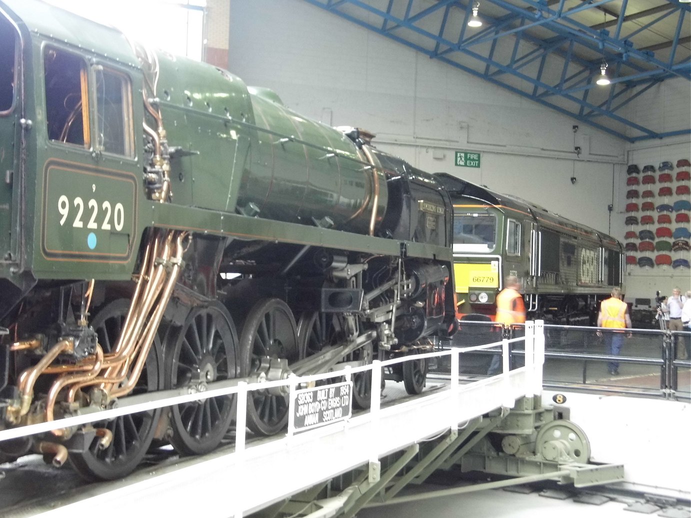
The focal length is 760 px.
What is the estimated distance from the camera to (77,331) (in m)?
4.28

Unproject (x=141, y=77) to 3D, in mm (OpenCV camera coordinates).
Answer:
(-1288, -1151, 4797)

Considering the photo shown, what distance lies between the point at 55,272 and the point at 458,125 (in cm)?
2139

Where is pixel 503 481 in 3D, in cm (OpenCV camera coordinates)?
(243, 342, 1167)

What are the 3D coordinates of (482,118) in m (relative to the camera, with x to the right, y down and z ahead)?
(4.46, -4.58, 24.66)

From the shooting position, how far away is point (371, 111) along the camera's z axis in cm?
2303

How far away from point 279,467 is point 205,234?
170 centimetres

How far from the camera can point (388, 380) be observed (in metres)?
12.3

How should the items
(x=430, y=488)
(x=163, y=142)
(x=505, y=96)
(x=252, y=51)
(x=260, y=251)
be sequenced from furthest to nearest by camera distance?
1. (x=505, y=96)
2. (x=252, y=51)
3. (x=430, y=488)
4. (x=260, y=251)
5. (x=163, y=142)

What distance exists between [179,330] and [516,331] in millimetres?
7358

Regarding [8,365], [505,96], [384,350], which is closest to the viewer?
[8,365]

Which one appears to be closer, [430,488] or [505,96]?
[430,488]

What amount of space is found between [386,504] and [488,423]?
182 centimetres

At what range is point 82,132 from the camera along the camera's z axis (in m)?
4.39

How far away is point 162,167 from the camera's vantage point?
4898 mm

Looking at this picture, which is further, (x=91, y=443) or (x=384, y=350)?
(x=384, y=350)

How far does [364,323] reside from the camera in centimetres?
848

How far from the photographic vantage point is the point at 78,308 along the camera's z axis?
464 cm

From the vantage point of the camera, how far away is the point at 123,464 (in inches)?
197

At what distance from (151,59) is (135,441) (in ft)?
8.55

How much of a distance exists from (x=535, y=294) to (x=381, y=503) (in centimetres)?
766

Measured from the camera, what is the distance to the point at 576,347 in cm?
1159
